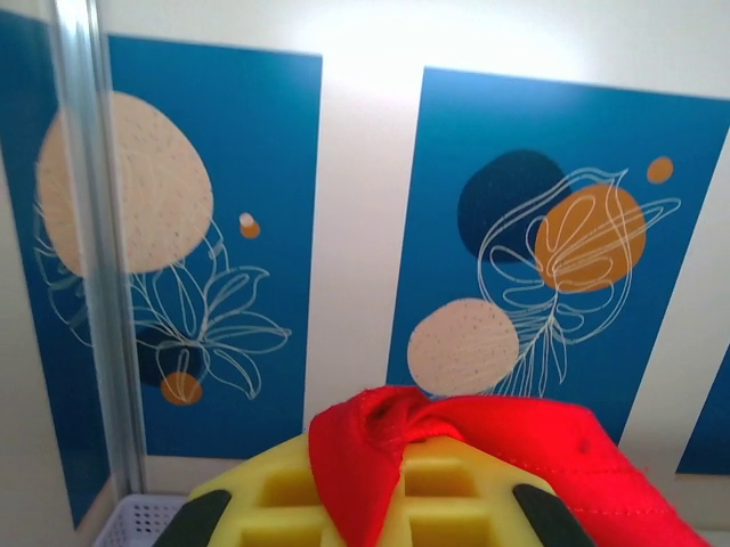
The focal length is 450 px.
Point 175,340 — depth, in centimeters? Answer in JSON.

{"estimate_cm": 65.1}

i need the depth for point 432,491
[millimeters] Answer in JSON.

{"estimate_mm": 73}

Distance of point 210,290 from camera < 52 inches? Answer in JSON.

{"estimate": true}

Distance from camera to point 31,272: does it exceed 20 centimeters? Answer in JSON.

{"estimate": true}

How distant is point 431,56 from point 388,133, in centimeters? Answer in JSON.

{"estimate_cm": 10.3}

